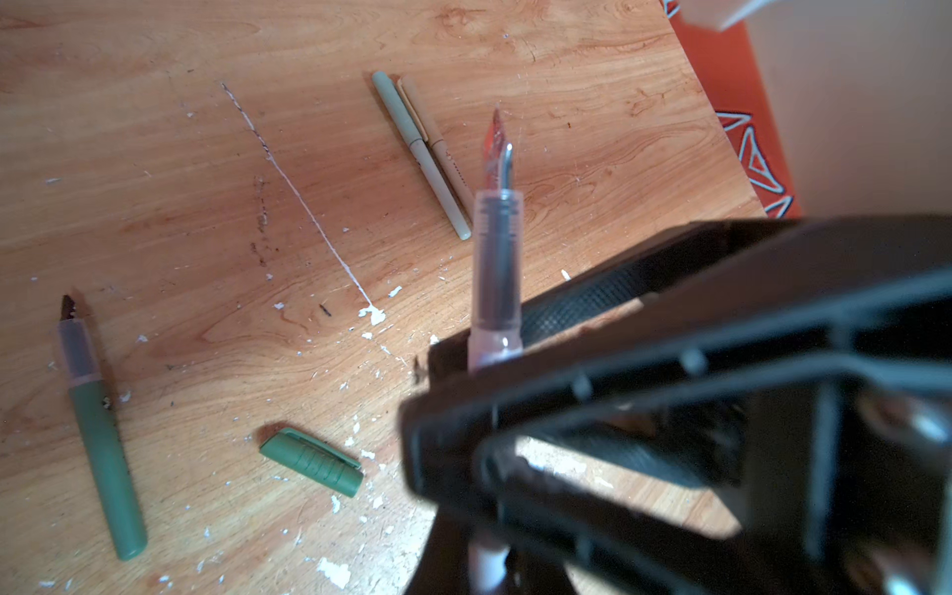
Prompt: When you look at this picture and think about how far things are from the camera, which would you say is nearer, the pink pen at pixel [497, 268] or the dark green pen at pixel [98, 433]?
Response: I'd say the pink pen.

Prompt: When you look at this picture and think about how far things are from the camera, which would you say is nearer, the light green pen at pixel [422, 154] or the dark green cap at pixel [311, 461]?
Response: I'd say the dark green cap.

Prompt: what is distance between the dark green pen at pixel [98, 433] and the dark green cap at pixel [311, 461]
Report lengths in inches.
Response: The distance is about 3.8 in.

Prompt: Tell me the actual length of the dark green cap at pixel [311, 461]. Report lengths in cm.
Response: Maybe 5.6 cm.

